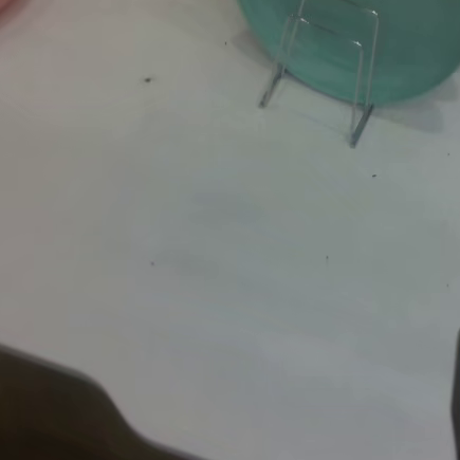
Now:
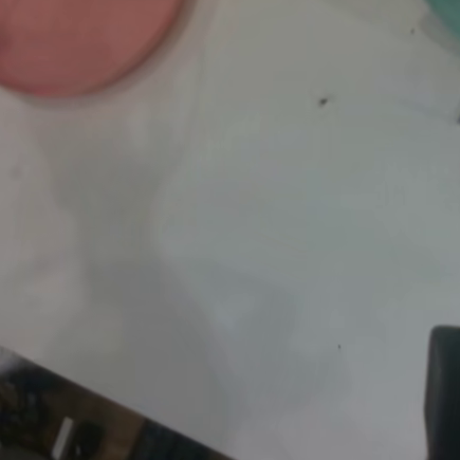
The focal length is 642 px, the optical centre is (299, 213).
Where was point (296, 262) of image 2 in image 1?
[119, 199]
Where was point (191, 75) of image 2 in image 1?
[25, 47]
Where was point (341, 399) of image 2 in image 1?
[154, 304]
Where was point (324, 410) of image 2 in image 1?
[138, 314]
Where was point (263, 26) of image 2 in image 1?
[98, 21]
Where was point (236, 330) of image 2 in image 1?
[55, 251]
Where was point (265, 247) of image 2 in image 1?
[90, 186]
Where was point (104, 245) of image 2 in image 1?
out of view
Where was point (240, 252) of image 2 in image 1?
[64, 188]
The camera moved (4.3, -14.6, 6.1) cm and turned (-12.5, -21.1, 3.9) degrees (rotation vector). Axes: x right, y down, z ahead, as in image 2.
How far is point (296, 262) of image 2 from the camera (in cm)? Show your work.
Match in image 1: (119, 199)
Lens distortion: small
Without the rotation = (119, 199) rotated by (12.5, 21.1, -3.9) degrees = (354, 62)
Disparity in y = 62 − 262 = -200 px
Pixels from centre = 62 − 213 = -151 px
Depth = (focal length × move down − pixels from centre × move ahead) / disparity = (642 × (-14.6) − (-151) × 6.1) / (-200) = (-9373.2 − (-921.1)) / (-200) = -8452.1 / (-200) = 42.3 cm
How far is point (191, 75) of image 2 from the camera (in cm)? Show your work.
Match in image 1: (25, 47)
Lens distortion: small
Without the rotation = (25, 47) rotated by (12.5, 21.1, -3.9) degrees = (251, -81)
Disparity in y = -81 − 75 = -156 px
Pixels from centre = -81 − 213 = -294 px
Depth = (focal length × move down − pixels from centre × move ahead) / disparity = (642 × (-14.6) − (-294) × 6.1) / (-156) = (-9373.2 − (-1793.4)) / (-156) = -7579.8 / (-156) = 48.6 cm
